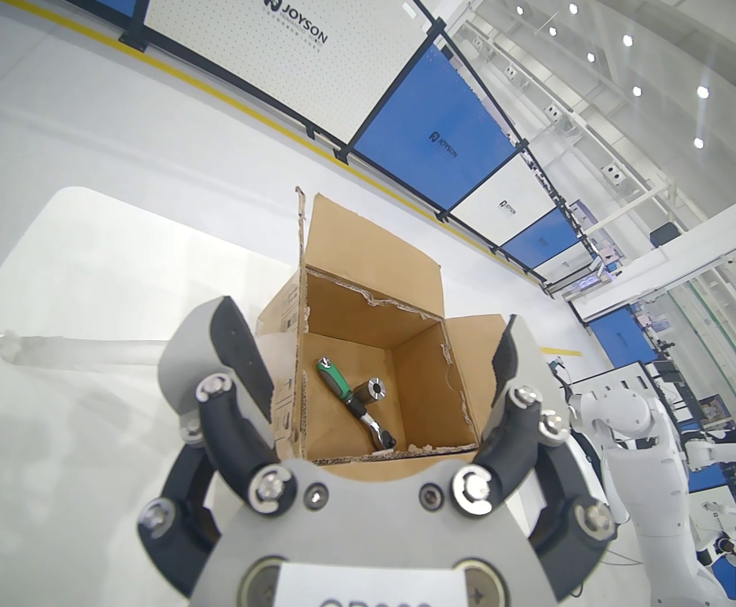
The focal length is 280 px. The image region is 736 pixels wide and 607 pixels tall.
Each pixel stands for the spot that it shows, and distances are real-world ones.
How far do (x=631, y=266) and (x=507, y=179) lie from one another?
4.643m

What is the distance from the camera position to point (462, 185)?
2944 mm

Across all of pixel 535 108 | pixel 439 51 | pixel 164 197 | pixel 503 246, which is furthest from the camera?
pixel 535 108

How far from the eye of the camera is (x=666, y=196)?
5290 millimetres

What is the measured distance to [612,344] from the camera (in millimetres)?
5589

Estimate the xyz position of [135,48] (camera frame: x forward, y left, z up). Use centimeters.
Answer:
(144.8, 141.8, 151.3)

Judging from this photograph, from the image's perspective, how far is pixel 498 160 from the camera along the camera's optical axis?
2.740 meters

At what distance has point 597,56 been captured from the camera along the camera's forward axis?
5.074 m

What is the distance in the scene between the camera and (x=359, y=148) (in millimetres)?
2378

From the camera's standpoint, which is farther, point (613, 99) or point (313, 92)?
point (613, 99)

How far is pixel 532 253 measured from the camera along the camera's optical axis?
4343 millimetres

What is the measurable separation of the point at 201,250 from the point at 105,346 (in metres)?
0.201

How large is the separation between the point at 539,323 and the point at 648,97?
5792 millimetres

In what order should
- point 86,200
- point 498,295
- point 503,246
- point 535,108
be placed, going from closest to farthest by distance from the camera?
1. point 86,200
2. point 498,295
3. point 503,246
4. point 535,108

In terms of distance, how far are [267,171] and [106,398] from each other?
1.697 m

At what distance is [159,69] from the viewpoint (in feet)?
4.882

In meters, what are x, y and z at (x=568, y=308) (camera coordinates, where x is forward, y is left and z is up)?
(5.769, -4.141, -0.101)

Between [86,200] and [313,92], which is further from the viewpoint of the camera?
[313,92]

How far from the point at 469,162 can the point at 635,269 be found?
523.1 cm

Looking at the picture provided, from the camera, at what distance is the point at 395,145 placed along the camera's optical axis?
242.0cm

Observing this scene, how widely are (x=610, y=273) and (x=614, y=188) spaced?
181.6 cm

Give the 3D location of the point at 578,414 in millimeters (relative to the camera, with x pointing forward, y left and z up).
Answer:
(521, -399, -216)
